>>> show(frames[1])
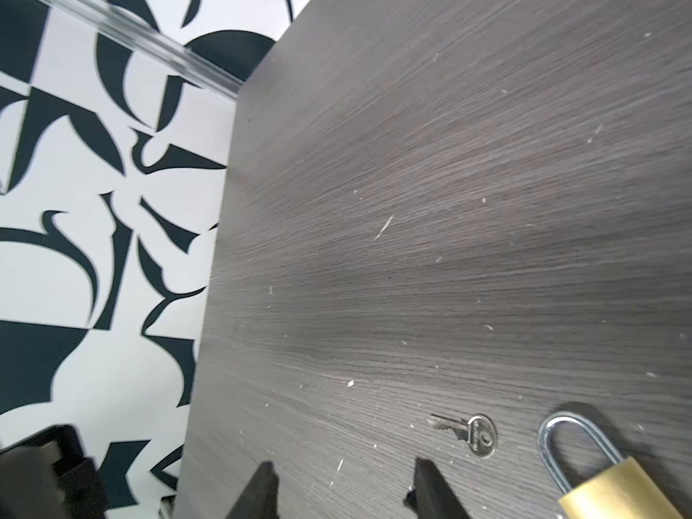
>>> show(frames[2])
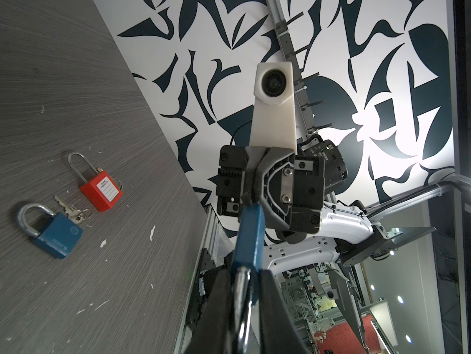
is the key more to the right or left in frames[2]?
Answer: left
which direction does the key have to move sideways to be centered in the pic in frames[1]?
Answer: left
